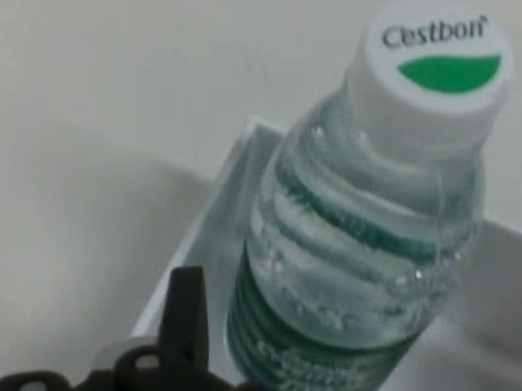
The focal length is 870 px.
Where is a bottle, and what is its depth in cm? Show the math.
Location: (365, 241)
Opposite edges: (263, 170), (476, 235)
Apparent size = sqrt((476 - 263)^2 + (235 - 170)^2) = 223 px
Physical size: about 5.6 cm
Distance = focal length * physical size / apparent size = 870 * 5.6 / 223 = 21.8 cm
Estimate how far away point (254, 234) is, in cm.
23.4
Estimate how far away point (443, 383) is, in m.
0.330
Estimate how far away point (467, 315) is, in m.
0.332
